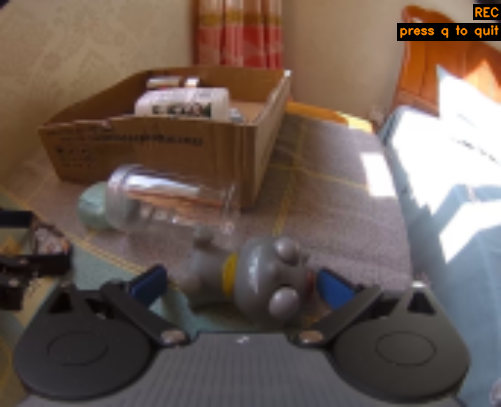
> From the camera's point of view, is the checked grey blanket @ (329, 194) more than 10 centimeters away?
Yep.
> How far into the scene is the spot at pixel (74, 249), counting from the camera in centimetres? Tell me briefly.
I'd estimate 16.2 centimeters.
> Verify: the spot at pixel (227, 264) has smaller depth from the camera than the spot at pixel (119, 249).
Yep.
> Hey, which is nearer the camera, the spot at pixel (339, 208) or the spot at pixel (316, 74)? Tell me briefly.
The spot at pixel (339, 208) is closer.
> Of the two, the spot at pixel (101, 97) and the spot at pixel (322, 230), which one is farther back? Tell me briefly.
I think the spot at pixel (101, 97).
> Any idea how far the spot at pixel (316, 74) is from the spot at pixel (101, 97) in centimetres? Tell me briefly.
About 122.2 centimeters, straight-line.
